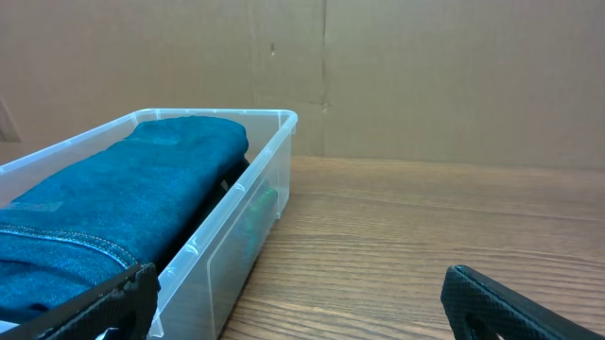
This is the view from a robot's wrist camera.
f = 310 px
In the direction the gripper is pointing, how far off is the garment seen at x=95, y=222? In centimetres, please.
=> approx. 12.6 centimetres
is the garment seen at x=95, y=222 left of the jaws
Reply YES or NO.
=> YES
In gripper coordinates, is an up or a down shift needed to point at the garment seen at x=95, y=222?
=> down
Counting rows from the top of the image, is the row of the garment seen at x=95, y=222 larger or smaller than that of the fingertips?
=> smaller
